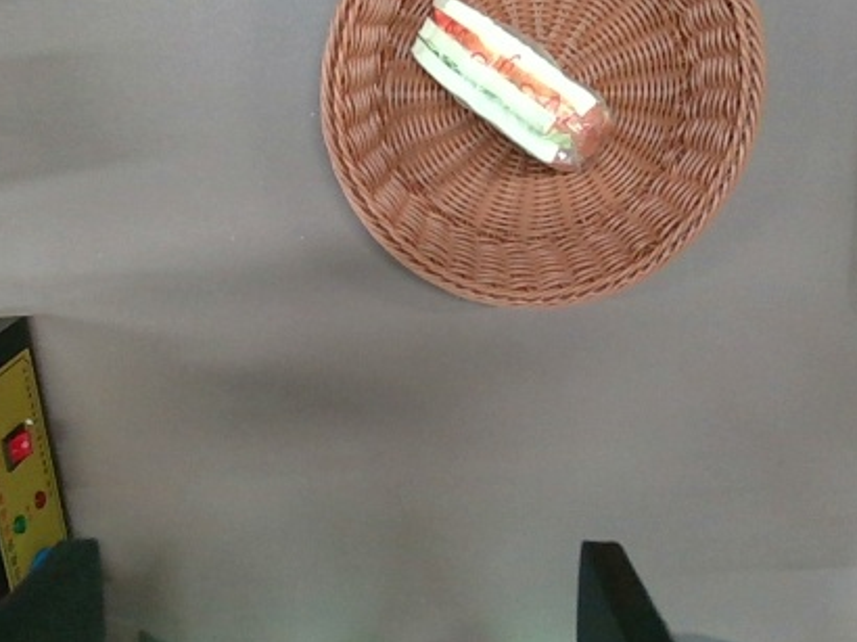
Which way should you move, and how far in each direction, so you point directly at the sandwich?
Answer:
The offset is 7.5 centimeters to the right and 12.6 centimeters up.
